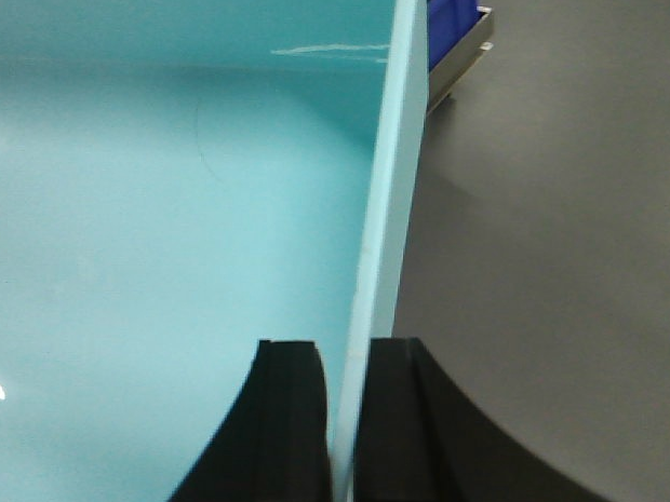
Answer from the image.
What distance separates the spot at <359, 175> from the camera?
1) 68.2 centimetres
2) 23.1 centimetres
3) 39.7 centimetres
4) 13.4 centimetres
2
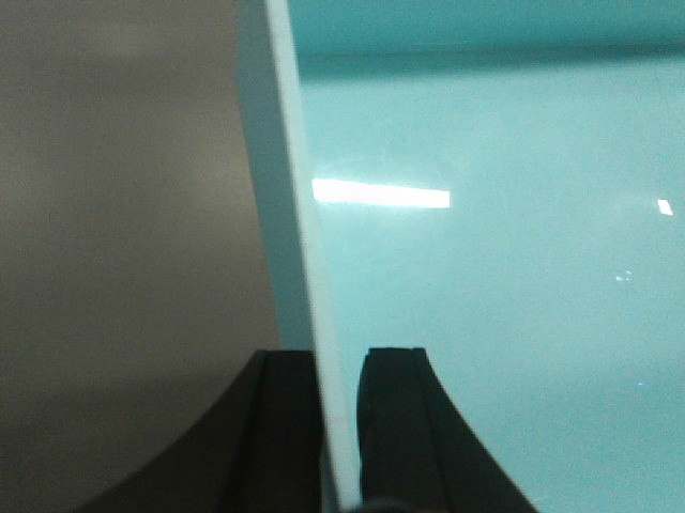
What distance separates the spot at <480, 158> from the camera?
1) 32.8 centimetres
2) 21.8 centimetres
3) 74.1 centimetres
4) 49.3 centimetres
2
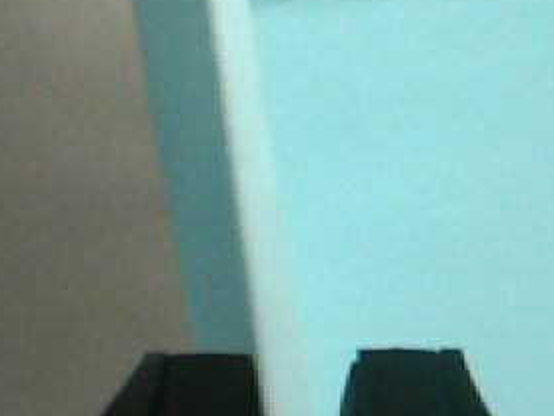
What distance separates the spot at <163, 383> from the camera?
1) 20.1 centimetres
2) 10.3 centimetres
2
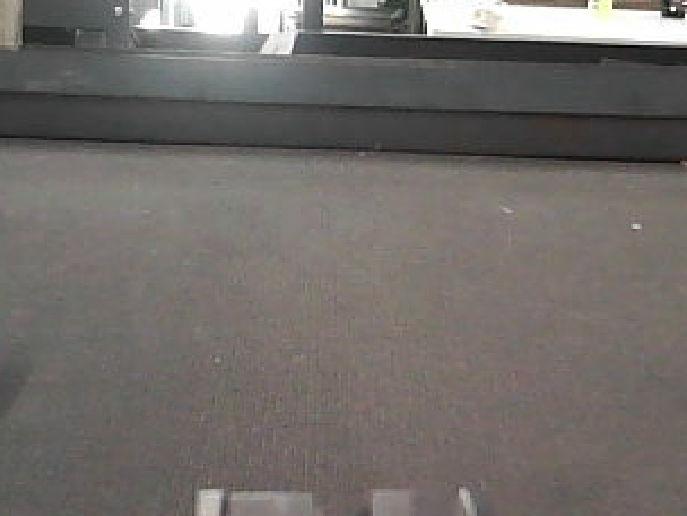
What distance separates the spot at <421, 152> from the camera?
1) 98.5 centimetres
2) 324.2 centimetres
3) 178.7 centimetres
1
